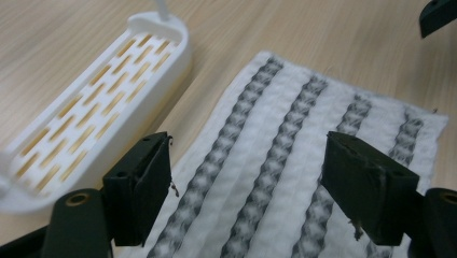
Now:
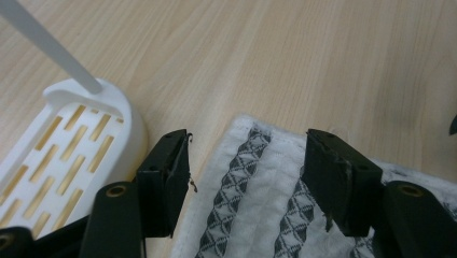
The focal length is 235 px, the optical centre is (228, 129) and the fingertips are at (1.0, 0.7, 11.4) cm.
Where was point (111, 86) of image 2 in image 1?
[176, 19]
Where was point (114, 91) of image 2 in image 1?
[178, 22]
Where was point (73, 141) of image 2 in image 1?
[142, 54]
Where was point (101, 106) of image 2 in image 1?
[166, 33]
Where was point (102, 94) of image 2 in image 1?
[170, 21]
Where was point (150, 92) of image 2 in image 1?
[197, 35]
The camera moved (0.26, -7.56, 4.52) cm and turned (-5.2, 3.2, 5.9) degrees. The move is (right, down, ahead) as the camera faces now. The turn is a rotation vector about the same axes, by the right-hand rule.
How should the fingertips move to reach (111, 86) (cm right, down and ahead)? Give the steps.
Match in image 1: (176, 19)
Lens distortion: small
Corrected for the turn = (176, 19) rotated by (5.2, -3.2, -5.9) degrees = (146, -3)
Parallax in y = -3 − 86 = -89 px
Pixels from centre = -3 − 129 = -132 px
Depth = (focal length × move down − pixels from centre × move ahead) / parallax = (235 × (-7.56) − (-132) × 4.52) / (-89) = (-1776.6 − (-596.64)) / (-89) = -1179.96 / (-89) = 13.3 cm
Right of the camera = (x − centre x) × depth / focal length = (111 − 228) × 13.3 / 235 = -6.6 cm
Down from the camera = (y − centre y) × depth / focal length = (86 − 129) × 13.3 / 235 = -2.4 cm
Offset = (right, down, depth) − fingertips = (-6.6, -2.4, 13.3) − (1.0, 0.7, 11.4) = (-7.6, -3.1, 1.9) cm
Between the fingers? no
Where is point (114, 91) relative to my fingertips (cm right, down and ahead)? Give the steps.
Match in image 1: (178, 22)
Lens distortion: small
Corrected for the turn = (178, 22) rotated by (5.2, -3.2, -5.9) degrees = (149, 0)
Parallax in y = 0 − 91 = -91 px
Pixels from centre = 0 − 129 = -129 px
Depth = (focal length × move down − pixels from centre × move ahead) / parallax = (235 × (-7.56) − (-129) × 4.52) / (-91) = (-1776.6 − (-583.08)) / (-91) = -1193.52 / (-91) = 13.1 cm
Right of the camera = (x − centre x) × depth / focal length = (114 − 228) × 13.1 / 235 = -6.4 cm
Down from the camera = (y − centre y) × depth / focal length = (91 − 129) × 13.1 / 235 = -2.1 cm
Offset = (right, down, depth) − fingertips = (-6.4, -2.1, 13.1) − (1.0, 0.7, 11.4) = (-7.4, -2.8, 1.7) cm
Between the fingers? no
